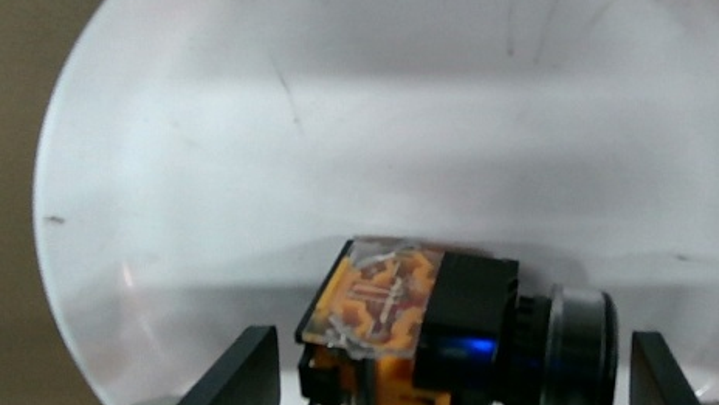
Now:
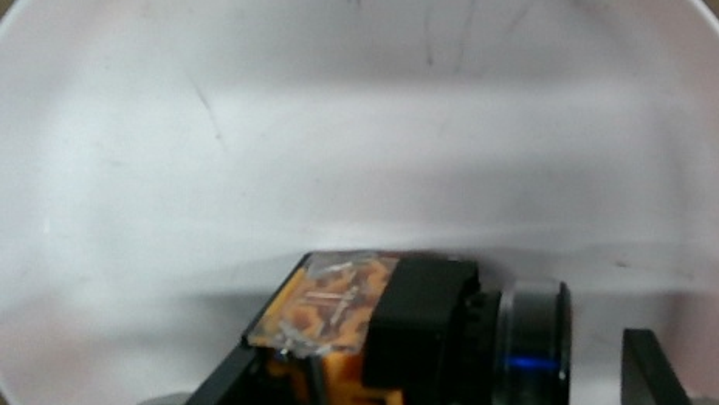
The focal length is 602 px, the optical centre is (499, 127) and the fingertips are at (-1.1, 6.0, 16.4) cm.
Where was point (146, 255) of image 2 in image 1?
[215, 235]
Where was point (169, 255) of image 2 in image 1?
[238, 235]
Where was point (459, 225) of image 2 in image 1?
[526, 216]
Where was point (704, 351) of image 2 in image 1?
out of view
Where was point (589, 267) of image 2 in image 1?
[649, 260]
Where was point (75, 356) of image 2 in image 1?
[141, 330]
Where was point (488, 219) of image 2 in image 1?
[555, 211]
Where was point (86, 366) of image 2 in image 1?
[151, 341]
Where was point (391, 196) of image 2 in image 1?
[462, 185]
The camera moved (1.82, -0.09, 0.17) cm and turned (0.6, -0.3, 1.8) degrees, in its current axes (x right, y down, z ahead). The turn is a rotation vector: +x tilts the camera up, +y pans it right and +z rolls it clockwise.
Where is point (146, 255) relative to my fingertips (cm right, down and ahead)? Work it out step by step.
In image 1: (215, 235)
Lens distortion: small
Corrected for the turn = (215, 235) rotated by (-0.6, 0.3, -1.8) degrees = (222, 250)
Disparity in x = 222 − 146 = 76 px
Pixels from centre = 222 − 499 = -277 px
Depth = (focal length × move right − pixels from centre × move ahead) ÷ disparity = (602 × 1.82 − (-277) × 0.17) ÷ 76 = (1095.64 − (-47.09)) ÷ 76 = 1142.73 ÷ 76 = 15.0 cm
Right of the camera = (x − centre x) × depth ÷ focal length = (146 − 499) × 15.0 ÷ 602 = -8.8 cm
Down from the camera = (y − centre y) × depth ÷ focal length = (255 − 127) × 15.0 ÷ 602 = 3.2 cm
Offset = (right, down, depth) − fingertips = (-8.8, 3.2, 15.0) − (-1.1, 6.0, 16.4) = (-7.7, -2.8, -1.4) cm
Is that point where the fingertips would close? no
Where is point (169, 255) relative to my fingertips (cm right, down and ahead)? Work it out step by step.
In image 1: (238, 235)
Lens distortion: small
Corrected for the turn = (238, 235) rotated by (-0.6, 0.3, -1.8) degrees = (245, 249)
Disparity in x = 245 − 169 = 76 px
Pixels from centre = 245 − 499 = -254 px
Depth = (focal length × move right − pixels from centre × move ahead) ÷ disparity = (602 × 1.82 − (-254) × 0.17) ÷ 76 = (1095.64 − (-43.18)) ÷ 76 = 1138.82 ÷ 76 = 15.0 cm
Right of the camera = (x − centre x) × depth ÷ focal length = (169 − 499) × 15.0 ÷ 602 = -8.2 cm
Down from the camera = (y − centre y) × depth ÷ focal length = (255 − 127) × 15.0 ÷ 602 = 3.2 cm
Offset = (right, down, depth) − fingertips = (-8.2, 3.2, 15.0) − (-1.1, 6.0, 16.4) = (-7.1, -2.8, -1.4) cm
Is that point where the fingertips would close? no
